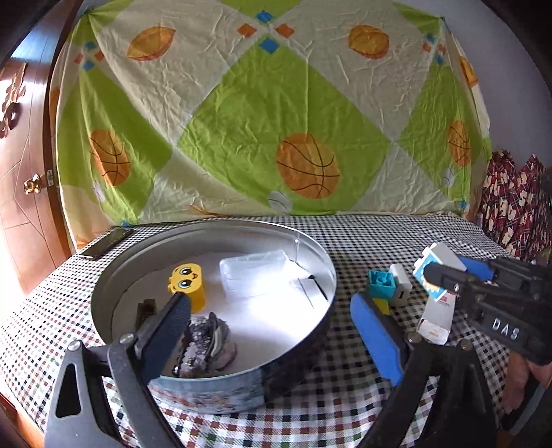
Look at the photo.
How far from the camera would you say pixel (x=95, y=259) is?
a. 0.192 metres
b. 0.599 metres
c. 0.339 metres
c. 0.339 metres
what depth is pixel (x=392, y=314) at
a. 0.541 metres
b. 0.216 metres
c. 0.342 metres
b. 0.216 metres
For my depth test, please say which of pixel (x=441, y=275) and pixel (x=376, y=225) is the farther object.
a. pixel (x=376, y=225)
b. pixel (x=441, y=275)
a. pixel (x=376, y=225)
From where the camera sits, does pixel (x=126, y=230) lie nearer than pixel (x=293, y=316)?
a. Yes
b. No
b. No
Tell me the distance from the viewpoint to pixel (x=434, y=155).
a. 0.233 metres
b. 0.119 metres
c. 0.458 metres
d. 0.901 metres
c. 0.458 metres
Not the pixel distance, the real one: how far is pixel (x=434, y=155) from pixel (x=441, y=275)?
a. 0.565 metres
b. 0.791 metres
a. 0.565 metres
